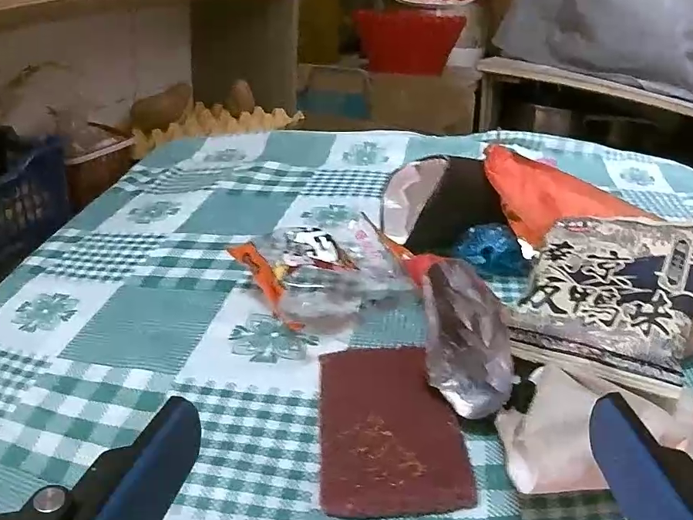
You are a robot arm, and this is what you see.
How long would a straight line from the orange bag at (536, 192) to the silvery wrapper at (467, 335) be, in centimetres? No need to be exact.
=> 13 cm
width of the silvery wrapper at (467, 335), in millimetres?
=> 32 mm
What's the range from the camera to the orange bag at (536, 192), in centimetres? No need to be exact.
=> 28 cm
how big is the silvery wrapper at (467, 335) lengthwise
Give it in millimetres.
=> 63 mm
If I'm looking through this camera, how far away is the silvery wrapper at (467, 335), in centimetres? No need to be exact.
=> 18 cm
